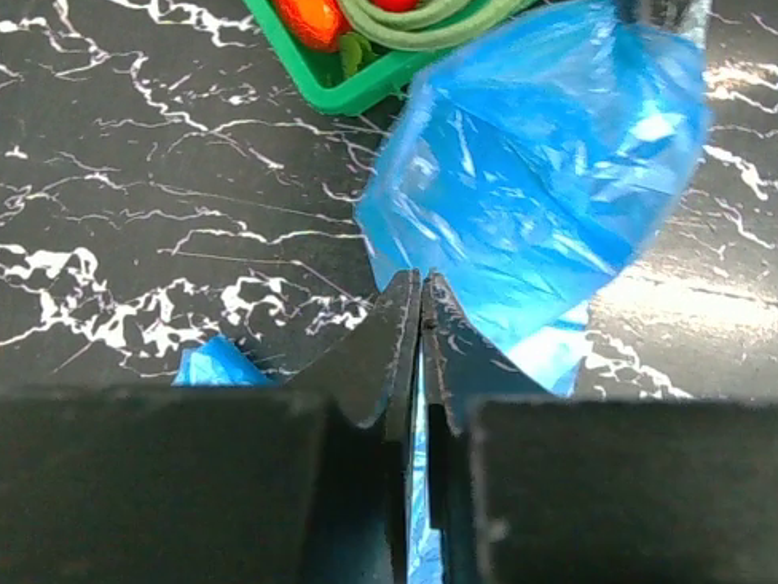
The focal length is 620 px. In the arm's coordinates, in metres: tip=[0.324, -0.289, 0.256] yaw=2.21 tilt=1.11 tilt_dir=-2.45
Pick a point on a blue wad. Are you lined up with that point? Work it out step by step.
Blue wad: pixel (541, 153)
Going straight down, the gripper lands at: (467, 334)
Error right in the image ≈ 0.031 m
Error up in the image ≈ 0.040 m
Image right, in the arm's axes = (cos(yaw), sin(yaw)) = (cos(2.21), sin(2.21)) = (-0.597, 0.803)
Image up, in the arm's axes = (-sin(yaw), cos(yaw)) = (-0.803, -0.597)
Move = error right × image right + error up × image up = 0.031 × (-0.597, 0.803) + 0.040 × (-0.803, -0.597) = (-0.051, 0.001) m
Goal = tip + move = (0.324, -0.289) + (-0.051, 0.001) = (0.273, -0.288) m
Length of the move = √((-0.051)² + 0.001²) = 0.051 m
Lined up (within 0.02 m)? 0.051 ≥ 0.02, so no
